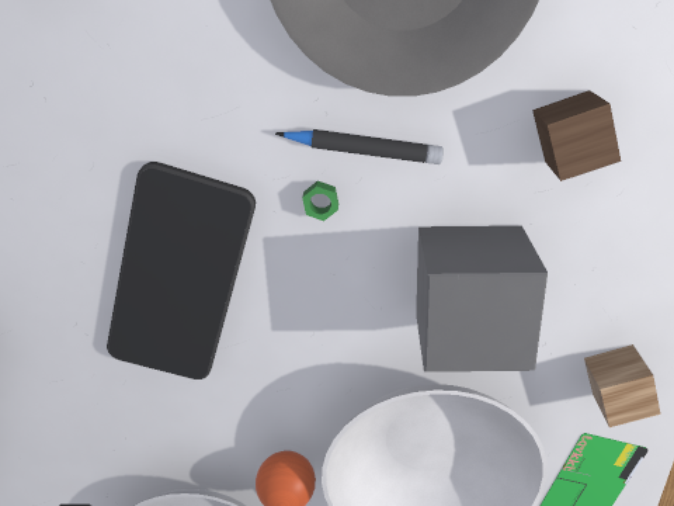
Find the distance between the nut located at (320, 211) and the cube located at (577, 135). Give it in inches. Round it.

Approx. 6 in.

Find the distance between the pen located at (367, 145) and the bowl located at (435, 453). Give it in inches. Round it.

Approx. 9 in.

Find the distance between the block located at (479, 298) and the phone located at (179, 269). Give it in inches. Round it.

Approx. 7 in.

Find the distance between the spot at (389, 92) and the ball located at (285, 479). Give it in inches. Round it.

Approx. 11 in.

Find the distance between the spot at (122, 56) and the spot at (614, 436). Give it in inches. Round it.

Approx. 16 in.

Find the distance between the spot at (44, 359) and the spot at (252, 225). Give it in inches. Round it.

Approx. 7 in.

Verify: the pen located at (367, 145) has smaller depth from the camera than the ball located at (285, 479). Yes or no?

Yes.

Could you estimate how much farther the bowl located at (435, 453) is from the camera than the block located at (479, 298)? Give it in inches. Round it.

Approx. 5 in.

